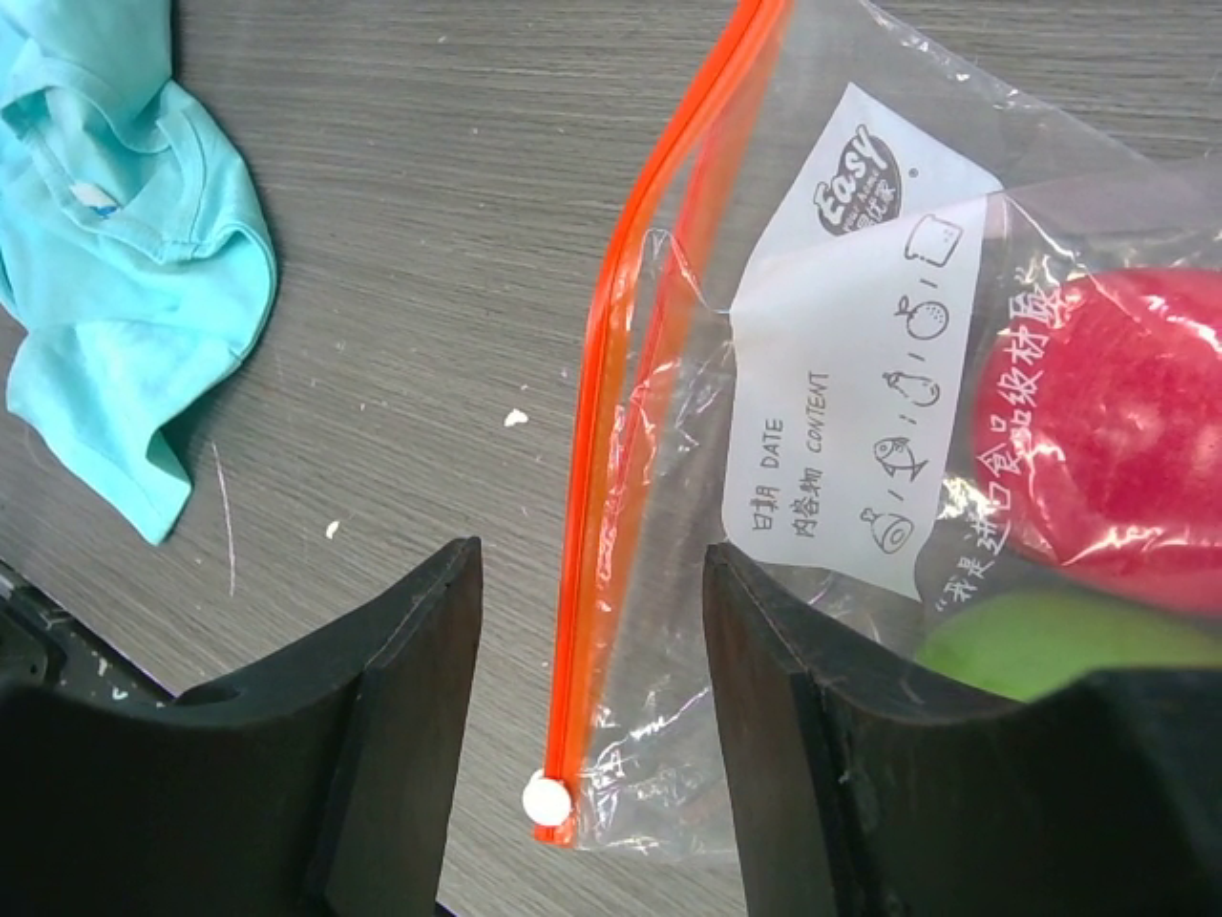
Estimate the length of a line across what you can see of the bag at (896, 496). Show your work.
Actual size ≈ 12.0 cm
Opposite edges: (582, 373), (1071, 565)
Size in pixels = √((1071 − 582)² + (565 − 373)²) = 525 px
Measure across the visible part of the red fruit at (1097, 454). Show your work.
Actual size ≈ 6.7 cm
Opposite edges: (1097, 276), (1097, 585)
Size in pixels = 585 − 276 = 309 px
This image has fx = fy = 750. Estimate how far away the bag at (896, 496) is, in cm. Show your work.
Distance from the camera = focal length × actual size ÷ size in pixels = 750 × 12.0 ÷ 525 = 17.1 cm
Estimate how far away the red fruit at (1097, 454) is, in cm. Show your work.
Distance from the camera = focal length × actual size ÷ size in pixels = 750 × 6.7 ÷ 309 = 16.3 cm
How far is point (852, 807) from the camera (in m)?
0.062
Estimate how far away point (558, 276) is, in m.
0.300
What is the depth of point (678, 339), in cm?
18.7
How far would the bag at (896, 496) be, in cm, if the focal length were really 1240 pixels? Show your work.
Distance from the camera = focal length × actual size ÷ size in pixels = 1240 × 12.0 ÷ 525 = 28.3 cm
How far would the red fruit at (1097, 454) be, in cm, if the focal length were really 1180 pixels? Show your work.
Distance from the camera = focal length × actual size ÷ size in pixels = 1180 × 6.7 ÷ 309 = 25.6 cm
